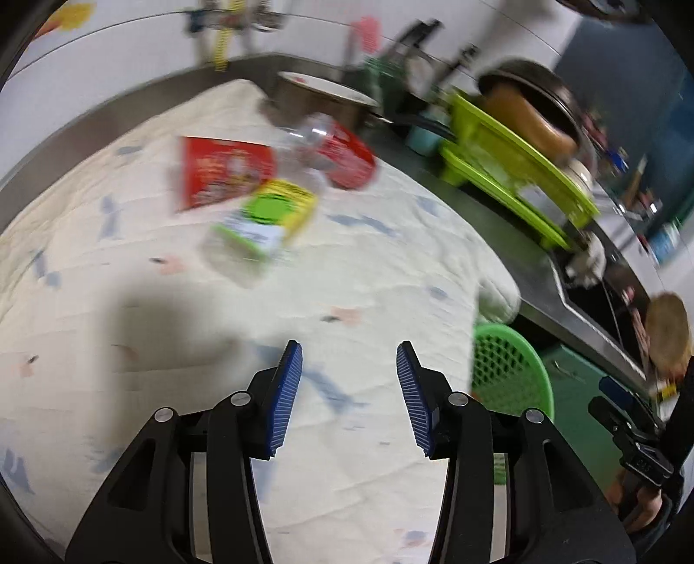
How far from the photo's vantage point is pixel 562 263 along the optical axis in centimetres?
49.9

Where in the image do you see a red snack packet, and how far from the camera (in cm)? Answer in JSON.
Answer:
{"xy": [221, 172], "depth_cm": 22.8}

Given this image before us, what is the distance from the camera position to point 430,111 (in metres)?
0.491

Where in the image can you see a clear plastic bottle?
[308, 143]

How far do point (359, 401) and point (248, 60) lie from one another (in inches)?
23.29

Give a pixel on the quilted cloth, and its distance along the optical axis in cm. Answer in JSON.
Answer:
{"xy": [382, 260], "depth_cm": 30.0}

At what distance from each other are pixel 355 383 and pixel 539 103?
21.82 inches

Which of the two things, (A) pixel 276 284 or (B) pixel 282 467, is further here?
(A) pixel 276 284

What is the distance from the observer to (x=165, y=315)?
0.613 ft

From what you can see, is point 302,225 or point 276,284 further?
point 302,225

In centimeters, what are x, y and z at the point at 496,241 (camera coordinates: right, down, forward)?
(27.7, -7.3, 44.7)

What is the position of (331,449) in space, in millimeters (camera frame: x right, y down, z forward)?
(-14, 129, 173)

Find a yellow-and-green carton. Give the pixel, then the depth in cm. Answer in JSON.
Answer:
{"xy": [265, 226], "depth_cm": 21.7}

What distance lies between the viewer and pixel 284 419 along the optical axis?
0.083 meters

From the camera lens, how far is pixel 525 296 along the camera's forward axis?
1.269ft

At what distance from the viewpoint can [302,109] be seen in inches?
14.54

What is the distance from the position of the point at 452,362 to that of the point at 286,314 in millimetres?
172

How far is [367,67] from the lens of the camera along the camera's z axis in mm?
457

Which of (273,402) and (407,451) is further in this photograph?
(407,451)

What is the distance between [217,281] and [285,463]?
16.4 centimetres

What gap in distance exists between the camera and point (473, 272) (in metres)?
0.343
